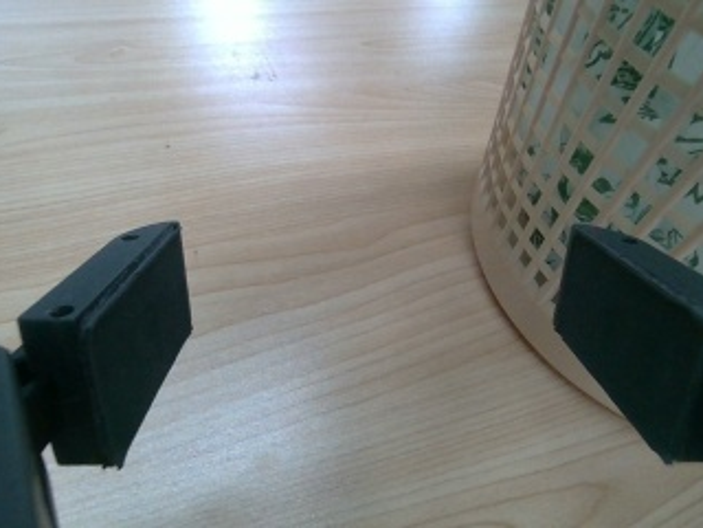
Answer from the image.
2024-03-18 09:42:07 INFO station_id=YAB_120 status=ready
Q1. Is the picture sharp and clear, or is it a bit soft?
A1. The picture is a bit soft and grainy, without crisp fine detail.

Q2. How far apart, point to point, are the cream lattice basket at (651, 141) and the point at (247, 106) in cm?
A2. 20.7 cm

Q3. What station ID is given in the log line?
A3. The station ID is YAB_120.

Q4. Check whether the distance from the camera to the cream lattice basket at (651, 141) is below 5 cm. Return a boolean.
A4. false

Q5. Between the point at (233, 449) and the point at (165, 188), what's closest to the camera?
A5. the point at (233, 449)

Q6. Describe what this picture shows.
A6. Two black gripper fingers frame a light wood-grain surface, with a cream lattice container partly in view on the right.

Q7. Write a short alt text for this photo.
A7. Wrist-camera view of a gripper's dark fingers over a pale wooden surface beside a cream lattice container.

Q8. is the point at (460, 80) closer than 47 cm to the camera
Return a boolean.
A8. true

